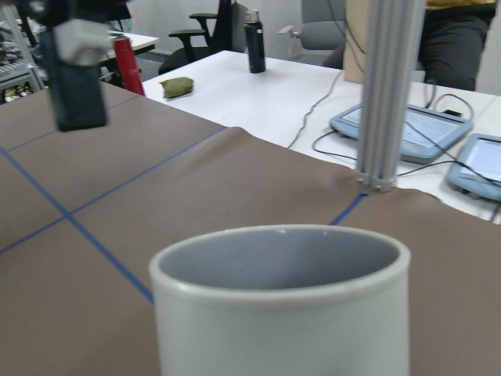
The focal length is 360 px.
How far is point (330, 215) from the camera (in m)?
0.579
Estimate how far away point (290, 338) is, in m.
0.112
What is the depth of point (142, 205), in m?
0.664
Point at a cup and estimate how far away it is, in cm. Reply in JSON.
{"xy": [282, 321], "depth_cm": 11.1}
